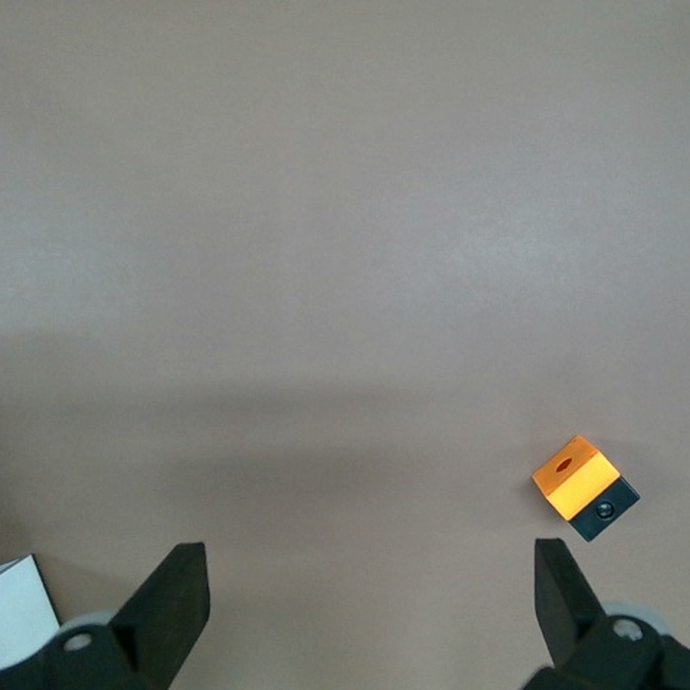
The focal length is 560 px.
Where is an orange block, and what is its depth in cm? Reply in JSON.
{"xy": [580, 473], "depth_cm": 55.6}
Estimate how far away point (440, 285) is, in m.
0.616
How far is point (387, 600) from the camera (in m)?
0.648
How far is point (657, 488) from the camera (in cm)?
63.0
